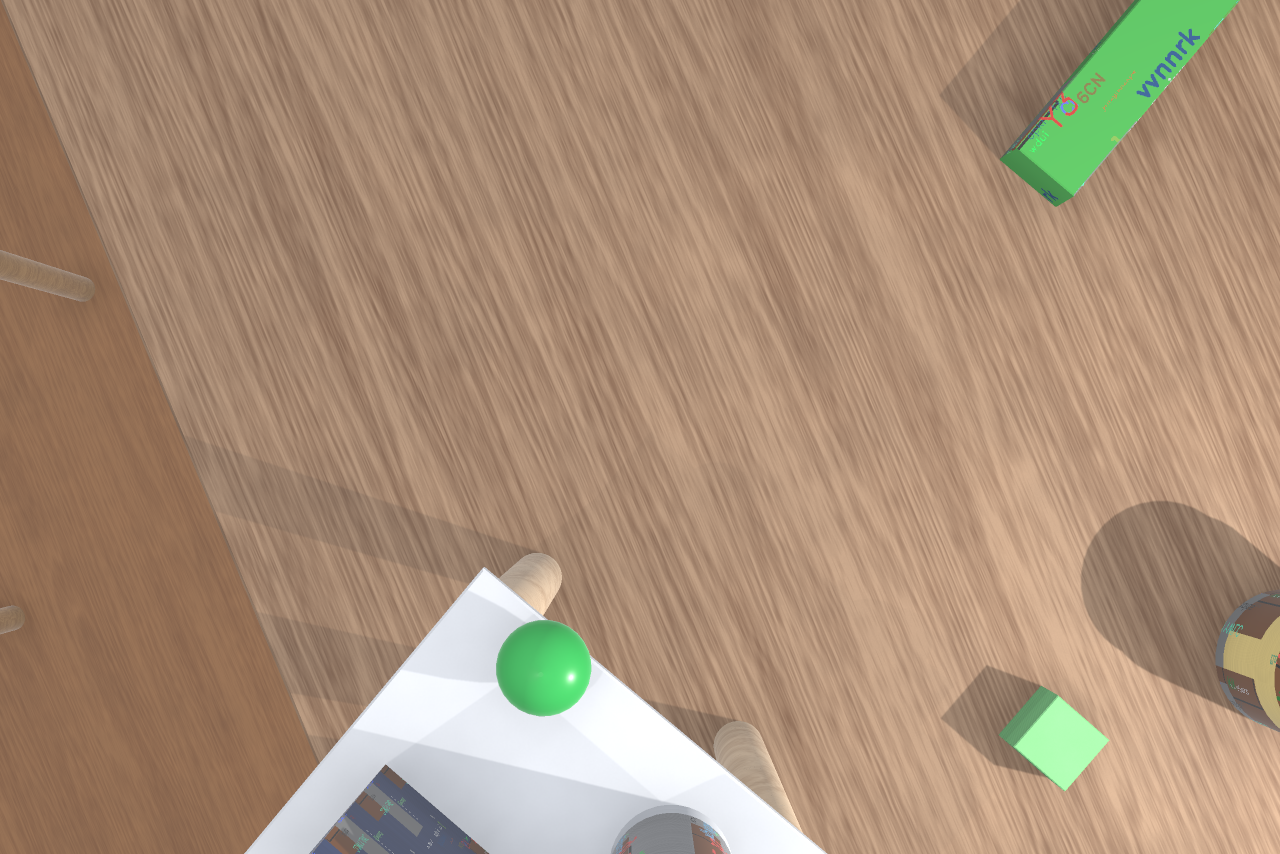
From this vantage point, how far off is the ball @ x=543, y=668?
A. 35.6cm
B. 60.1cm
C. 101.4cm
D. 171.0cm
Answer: B.
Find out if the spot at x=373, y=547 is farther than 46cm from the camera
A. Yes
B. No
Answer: A.
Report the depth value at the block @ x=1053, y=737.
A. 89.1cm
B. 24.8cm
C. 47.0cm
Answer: A.
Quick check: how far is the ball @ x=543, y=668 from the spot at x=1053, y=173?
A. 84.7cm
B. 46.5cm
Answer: B.
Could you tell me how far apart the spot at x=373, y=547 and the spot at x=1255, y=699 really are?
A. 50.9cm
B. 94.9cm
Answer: A.
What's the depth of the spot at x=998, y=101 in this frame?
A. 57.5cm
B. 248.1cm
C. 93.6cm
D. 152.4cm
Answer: C.
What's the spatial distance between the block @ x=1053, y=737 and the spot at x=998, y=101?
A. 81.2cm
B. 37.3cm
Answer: B.
